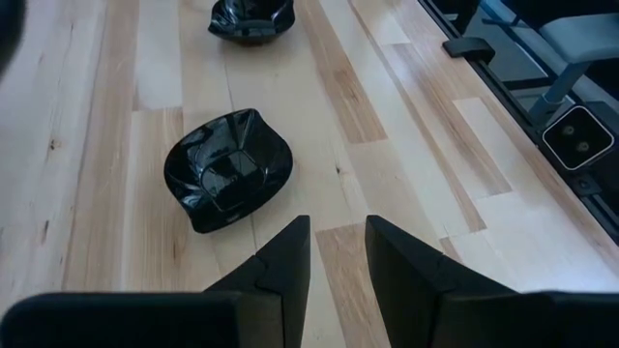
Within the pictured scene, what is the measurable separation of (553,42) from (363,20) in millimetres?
395

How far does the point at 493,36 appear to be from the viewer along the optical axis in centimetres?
207.2

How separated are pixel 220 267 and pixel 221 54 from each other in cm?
23.2

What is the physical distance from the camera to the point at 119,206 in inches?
8.94

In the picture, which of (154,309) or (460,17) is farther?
(460,17)

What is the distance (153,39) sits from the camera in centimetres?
33.9

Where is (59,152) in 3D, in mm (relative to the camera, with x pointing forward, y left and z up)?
(249, 203, 20)

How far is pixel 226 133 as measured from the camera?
0.24 m

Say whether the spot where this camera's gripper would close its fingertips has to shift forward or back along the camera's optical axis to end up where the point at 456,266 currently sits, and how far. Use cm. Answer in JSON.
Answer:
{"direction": "back", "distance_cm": 4.0}

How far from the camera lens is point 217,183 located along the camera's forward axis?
21.8 centimetres

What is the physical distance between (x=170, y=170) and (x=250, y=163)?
56 millimetres

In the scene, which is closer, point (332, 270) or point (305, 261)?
point (305, 261)

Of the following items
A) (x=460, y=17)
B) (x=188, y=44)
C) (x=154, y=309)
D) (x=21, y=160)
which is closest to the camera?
(x=154, y=309)

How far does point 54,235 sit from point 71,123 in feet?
0.35

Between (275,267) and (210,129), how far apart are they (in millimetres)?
196

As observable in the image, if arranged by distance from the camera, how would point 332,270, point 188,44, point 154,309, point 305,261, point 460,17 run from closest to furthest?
point 154,309 < point 305,261 < point 332,270 < point 188,44 < point 460,17

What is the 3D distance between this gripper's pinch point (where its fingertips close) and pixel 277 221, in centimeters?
12.8

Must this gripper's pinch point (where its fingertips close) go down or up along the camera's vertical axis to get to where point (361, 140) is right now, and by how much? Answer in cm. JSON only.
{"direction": "up", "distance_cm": 5.2}

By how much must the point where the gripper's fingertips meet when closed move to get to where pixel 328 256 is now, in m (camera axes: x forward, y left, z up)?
(0.110, -0.002, -0.037)

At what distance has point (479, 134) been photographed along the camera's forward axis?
30.0cm

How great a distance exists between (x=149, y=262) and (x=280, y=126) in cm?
15.1

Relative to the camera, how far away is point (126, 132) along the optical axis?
265 mm

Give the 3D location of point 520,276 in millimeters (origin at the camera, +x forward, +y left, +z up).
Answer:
(224, -151, -72)

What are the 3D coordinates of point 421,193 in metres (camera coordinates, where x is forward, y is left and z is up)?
(0.257, -0.090, -0.014)

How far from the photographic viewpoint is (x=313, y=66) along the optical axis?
13.24 inches

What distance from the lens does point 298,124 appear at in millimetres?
287

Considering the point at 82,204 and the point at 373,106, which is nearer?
the point at 82,204
